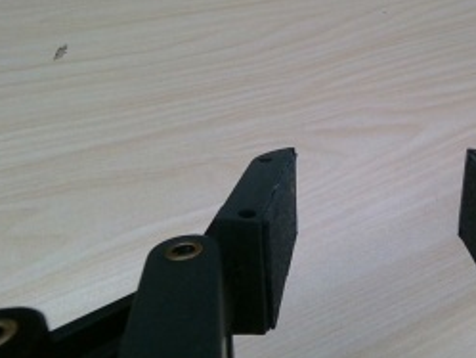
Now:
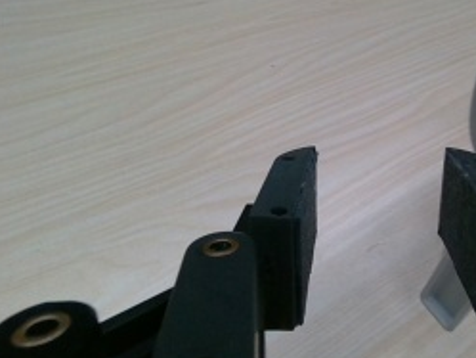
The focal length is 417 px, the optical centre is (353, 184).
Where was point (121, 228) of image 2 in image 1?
[245, 140]
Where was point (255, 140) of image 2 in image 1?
[370, 78]
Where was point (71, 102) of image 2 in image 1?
[196, 22]
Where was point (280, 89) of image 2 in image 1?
[393, 34]
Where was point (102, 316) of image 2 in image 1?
hidden
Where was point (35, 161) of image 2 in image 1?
[166, 70]
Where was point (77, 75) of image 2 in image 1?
out of view
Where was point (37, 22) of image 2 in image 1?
out of view
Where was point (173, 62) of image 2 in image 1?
out of view
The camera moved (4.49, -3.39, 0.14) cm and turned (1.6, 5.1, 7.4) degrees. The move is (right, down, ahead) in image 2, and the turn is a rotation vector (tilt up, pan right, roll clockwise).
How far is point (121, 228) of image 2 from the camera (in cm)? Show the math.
Same point in image 1: (245, 140)
Lens distortion: small
Without the rotation = (245, 140) rotated by (-1.6, -5.1, -7.4) degrees = (201, 168)
Disparity in x = 201 − 121 = 80 px
Pixels from centre = 201 − 353 = -152 px
Depth = (focal length × move right − pixels from centre × move ahead) ÷ disparity = (417 × 4.49 − (-152) × 0.14) ÷ 80 = (1872.33 − (-21.28)) ÷ 80 = 1893.61 ÷ 80 = 23.7 cm
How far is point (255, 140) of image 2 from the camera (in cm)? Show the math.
Same point in image 1: (370, 78)
Lens distortion: small
Without the rotation = (370, 78) rotated by (-1.6, -5.1, -7.4) degrees = (320, 91)
Disparity in x = 320 − 255 = 65 px
Pixels from centre = 320 − 353 = -33 px
Depth = (focal length × move right − pixels from centre × move ahead) ÷ disparity = (417 × 4.49 − (-33) × 0.14) ÷ 65 = (1872.33 − (-4.62)) ÷ 65 = 1876.95 ÷ 65 = 28.9 cm
